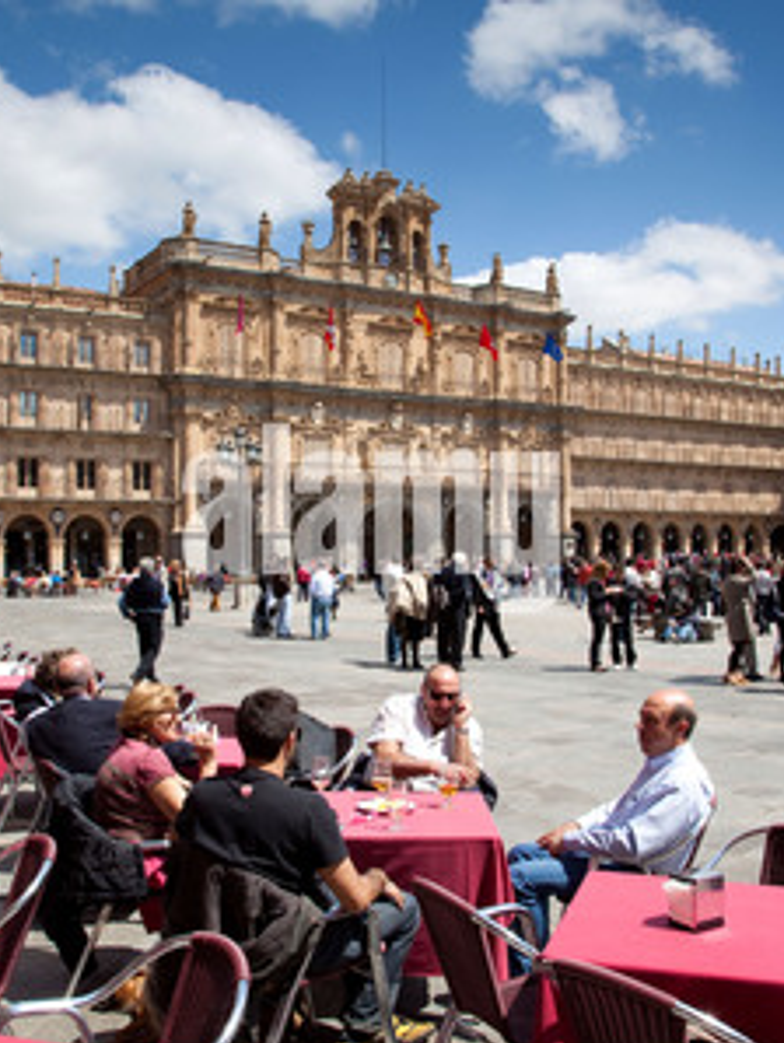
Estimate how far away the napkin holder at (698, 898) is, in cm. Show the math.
Edge pixels: (665, 901), (725, 901)
Real span ≈ 15.8 cm
Span in pixels = 725 - 665 = 60 px
Focal length ≈ 1020 px
Distance from the camera = focal length × real span / span in pixels = 1020 × 15.8 / 60 = 268.6 cm
